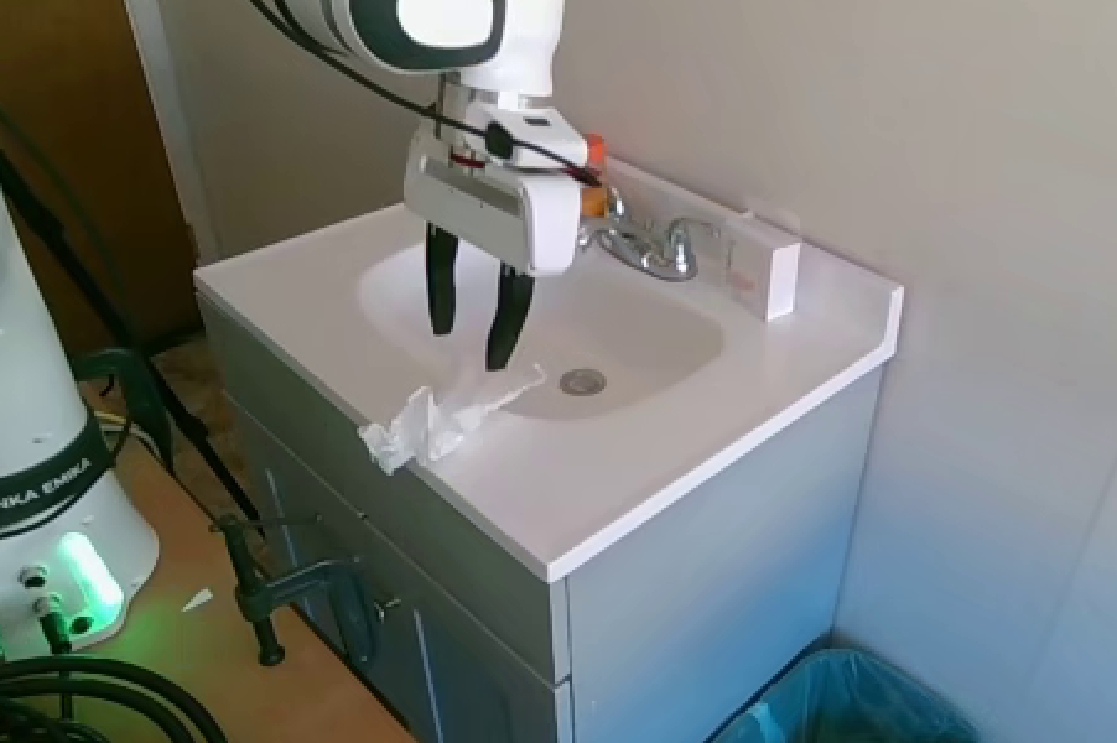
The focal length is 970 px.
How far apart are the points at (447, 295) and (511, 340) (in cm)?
9.2
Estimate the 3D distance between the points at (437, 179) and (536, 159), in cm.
13.9
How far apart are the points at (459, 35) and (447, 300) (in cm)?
25.4
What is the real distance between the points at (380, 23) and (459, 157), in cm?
13.7
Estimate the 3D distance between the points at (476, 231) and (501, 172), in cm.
6.7
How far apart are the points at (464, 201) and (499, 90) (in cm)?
10.1
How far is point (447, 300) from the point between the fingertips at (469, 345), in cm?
4.8
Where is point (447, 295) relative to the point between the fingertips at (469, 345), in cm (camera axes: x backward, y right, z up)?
-1.4, -2.2, 4.4
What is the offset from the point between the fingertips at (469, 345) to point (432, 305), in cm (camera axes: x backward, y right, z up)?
-1.4, -3.6, 3.5
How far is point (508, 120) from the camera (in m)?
0.717
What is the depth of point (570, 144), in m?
0.725
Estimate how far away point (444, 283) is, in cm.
84.1
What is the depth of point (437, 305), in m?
0.844
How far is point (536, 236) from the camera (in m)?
0.717
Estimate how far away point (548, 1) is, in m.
0.715
